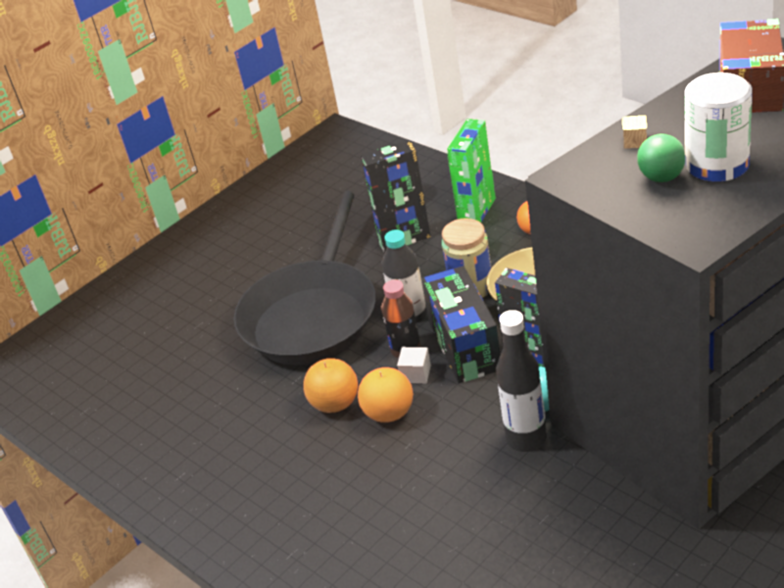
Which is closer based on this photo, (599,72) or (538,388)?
(538,388)

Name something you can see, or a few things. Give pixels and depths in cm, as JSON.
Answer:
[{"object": "bottle", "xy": [404, 270], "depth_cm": 193.4}, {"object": "block", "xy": [415, 365], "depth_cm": 186.8}]

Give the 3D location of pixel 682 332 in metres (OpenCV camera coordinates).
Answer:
(0.336, 0.045, 1.404)

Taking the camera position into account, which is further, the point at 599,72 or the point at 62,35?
the point at 599,72

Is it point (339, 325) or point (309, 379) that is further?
point (339, 325)

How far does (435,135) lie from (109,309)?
1681 millimetres

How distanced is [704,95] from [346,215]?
0.900 m

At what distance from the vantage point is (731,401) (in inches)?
58.04

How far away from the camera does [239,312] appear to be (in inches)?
80.22

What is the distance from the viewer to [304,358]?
194.1cm

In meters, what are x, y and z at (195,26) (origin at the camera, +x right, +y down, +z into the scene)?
(-0.359, -0.488, 2.217)

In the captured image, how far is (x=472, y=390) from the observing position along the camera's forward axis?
186.3 centimetres

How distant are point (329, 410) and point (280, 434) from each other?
0.086 m

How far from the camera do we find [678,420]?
1.505m

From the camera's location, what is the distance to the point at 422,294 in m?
1.993

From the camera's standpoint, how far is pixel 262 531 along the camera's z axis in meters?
1.713

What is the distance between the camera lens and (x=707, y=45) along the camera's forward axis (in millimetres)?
3311

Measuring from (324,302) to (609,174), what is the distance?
0.720 m
